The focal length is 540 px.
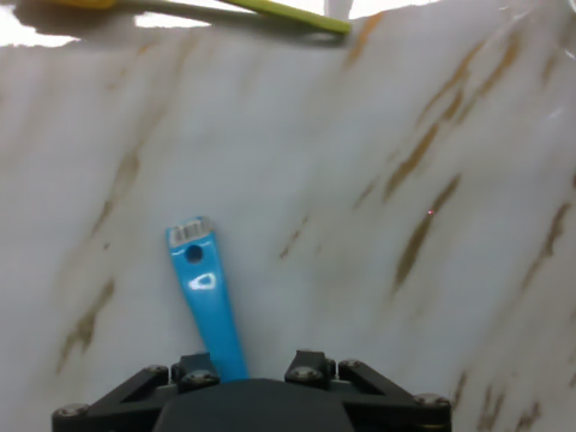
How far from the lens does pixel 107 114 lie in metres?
0.29

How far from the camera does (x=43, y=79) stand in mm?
293

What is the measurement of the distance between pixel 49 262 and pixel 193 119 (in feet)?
0.36

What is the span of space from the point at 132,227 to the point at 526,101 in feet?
0.73

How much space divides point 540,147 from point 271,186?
0.14 m

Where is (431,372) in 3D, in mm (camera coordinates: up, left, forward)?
(-80, -73, 284)

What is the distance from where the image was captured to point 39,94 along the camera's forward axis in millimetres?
293

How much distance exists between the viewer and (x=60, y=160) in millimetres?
289

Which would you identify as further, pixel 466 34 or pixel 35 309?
pixel 466 34

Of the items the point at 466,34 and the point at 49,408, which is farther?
the point at 466,34

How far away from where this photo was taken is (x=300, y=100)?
297mm

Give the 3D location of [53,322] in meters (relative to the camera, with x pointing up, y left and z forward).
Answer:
(-0.056, 0.123, 0.281)

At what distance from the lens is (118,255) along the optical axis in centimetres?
28.6

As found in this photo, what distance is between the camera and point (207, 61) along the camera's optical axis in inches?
11.70

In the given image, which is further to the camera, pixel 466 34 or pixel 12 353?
pixel 466 34

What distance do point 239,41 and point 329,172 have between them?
0.09 m

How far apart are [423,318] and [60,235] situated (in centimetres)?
19.7

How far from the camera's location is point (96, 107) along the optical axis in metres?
0.29

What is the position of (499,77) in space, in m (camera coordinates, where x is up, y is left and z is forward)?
(0.075, -0.115, 0.301)

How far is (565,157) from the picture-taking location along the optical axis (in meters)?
0.30

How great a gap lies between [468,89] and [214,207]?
0.499ft
